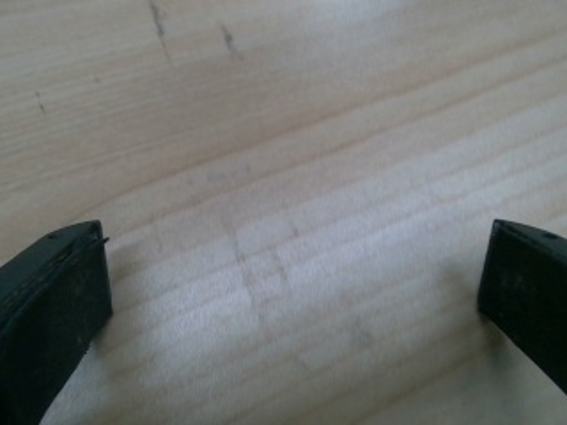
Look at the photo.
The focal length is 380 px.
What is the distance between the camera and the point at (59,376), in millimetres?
Depth: 66 millimetres.

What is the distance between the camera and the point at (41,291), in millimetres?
Depth: 60 millimetres.

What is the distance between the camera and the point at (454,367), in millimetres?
Depth: 95 millimetres.

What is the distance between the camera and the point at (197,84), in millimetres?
Depth: 118 millimetres.

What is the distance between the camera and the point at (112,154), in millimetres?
Depth: 108 millimetres.

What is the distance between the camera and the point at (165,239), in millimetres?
Depth: 100 millimetres.

